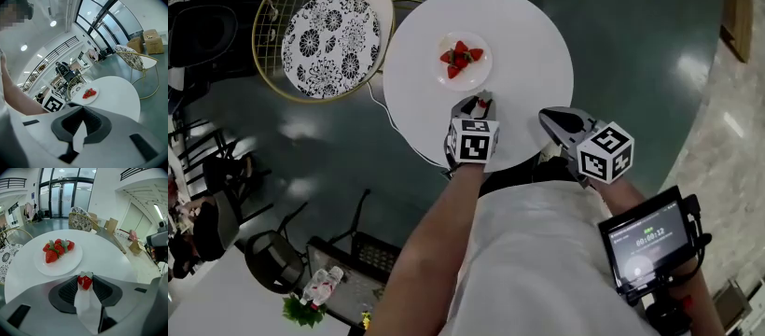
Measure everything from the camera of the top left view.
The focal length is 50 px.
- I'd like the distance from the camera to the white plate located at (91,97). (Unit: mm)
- about 313 mm
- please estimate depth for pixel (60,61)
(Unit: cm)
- about 400.7 cm
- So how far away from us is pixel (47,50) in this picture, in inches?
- about 138.5 in
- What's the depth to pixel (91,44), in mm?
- about 3709 mm
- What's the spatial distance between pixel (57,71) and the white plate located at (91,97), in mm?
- about 1761 mm
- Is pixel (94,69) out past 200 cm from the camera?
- yes
